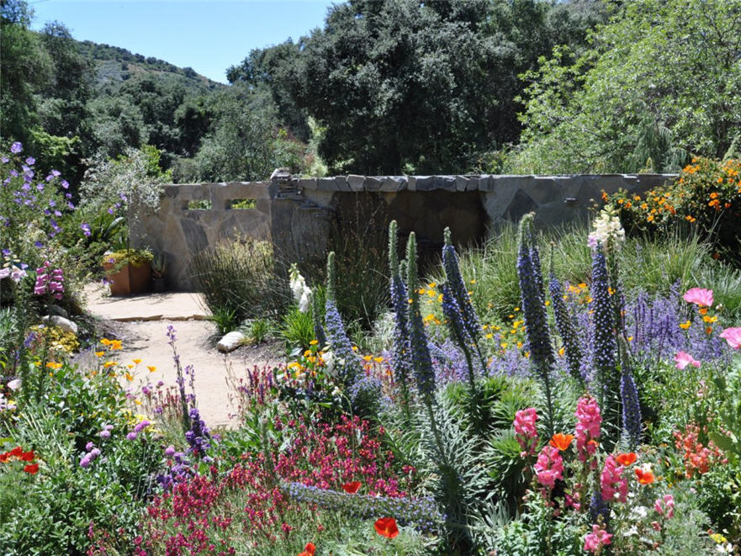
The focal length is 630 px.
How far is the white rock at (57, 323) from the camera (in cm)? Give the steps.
Opposite edges: (42, 317), (78, 332)
Physical size ≈ 40.9 cm
Size in the image = √((78 - 42)² + (332 - 317)²) = 39 px
Depth = focal length · physical size / size in the image = 630 · 40.9 / 39 = 660.7 cm
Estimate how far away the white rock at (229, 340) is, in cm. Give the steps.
Opposite edges: (217, 349), (243, 334)
Physical size ≈ 31.8 cm
Size in the image = √((243 - 217)² + (349 - 334)²) = 30 px
Depth = focal length · physical size / size in the image = 630 · 31.8 / 30 = 667.8 cm
